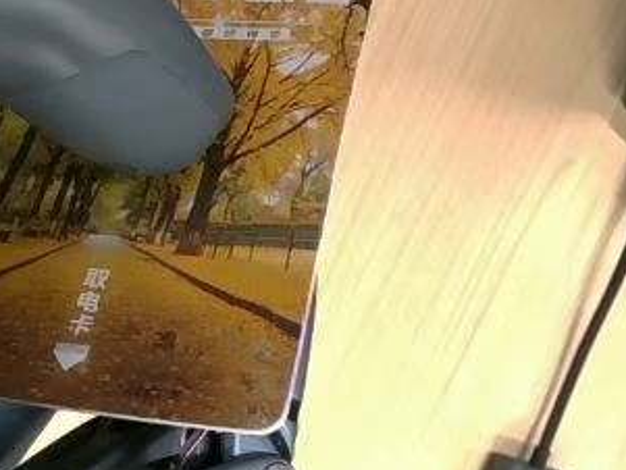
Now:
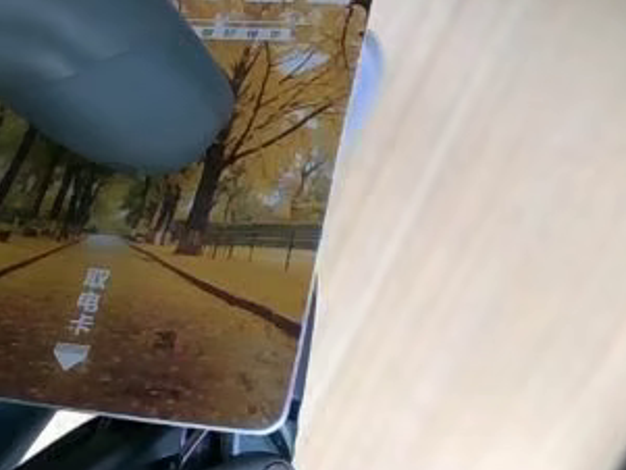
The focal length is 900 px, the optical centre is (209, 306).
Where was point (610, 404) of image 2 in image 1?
[457, 433]
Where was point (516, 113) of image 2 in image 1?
[354, 180]
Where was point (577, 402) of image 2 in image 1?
[427, 432]
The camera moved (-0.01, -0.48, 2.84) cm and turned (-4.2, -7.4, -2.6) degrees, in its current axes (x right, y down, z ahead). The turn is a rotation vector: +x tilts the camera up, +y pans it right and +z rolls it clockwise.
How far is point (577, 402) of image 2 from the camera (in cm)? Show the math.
In image 1: (427, 432)
Lens distortion: small
Corrected for the turn = (427, 432) rotated by (4.2, 7.4, 2.6) degrees = (548, 382)
Parallax in x = 548 − 577 = -29 px
Pixels from centre = 548 − 209 = 339 px
Depth = (focal length × move right − pixels from centre × move ahead) ÷ parallax = (900 × (-0.01) − 339 × 2.84) ÷ (-29) = (-9 − 962.76) ÷ (-29) = -971.76 ÷ (-29) = 33.5 cm
